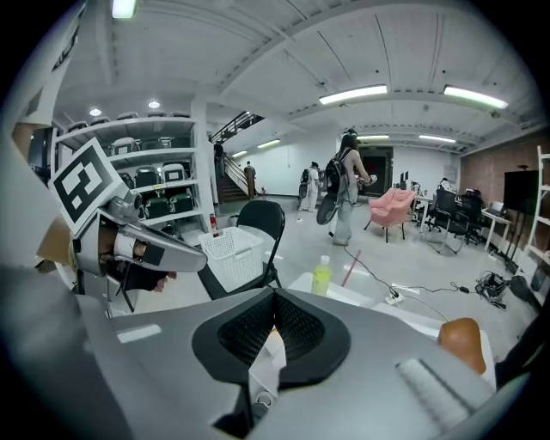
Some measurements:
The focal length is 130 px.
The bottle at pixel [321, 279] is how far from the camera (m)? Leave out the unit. 0.409
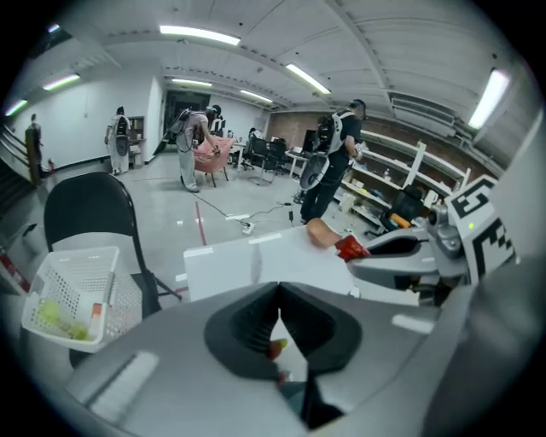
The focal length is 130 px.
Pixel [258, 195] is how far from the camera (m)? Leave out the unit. 2.303
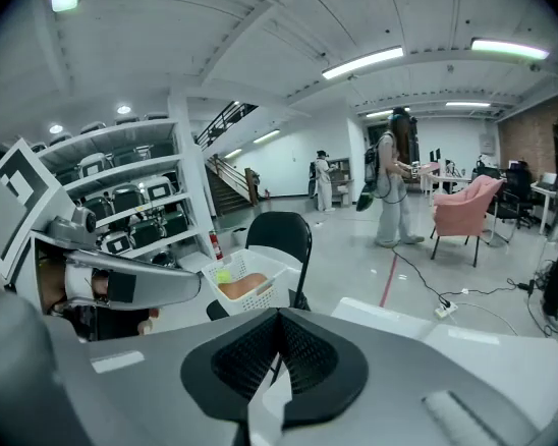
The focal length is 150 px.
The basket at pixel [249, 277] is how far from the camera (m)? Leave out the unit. 0.689
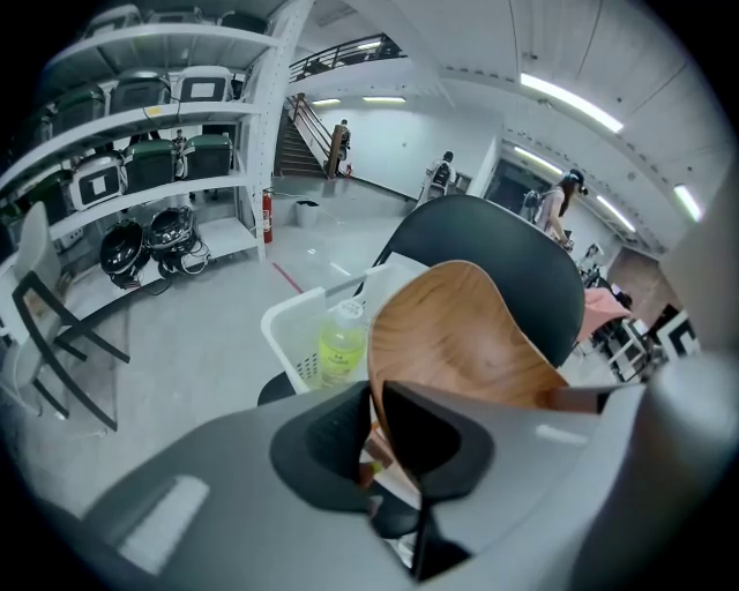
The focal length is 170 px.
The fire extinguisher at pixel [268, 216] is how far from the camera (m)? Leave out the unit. 1.245
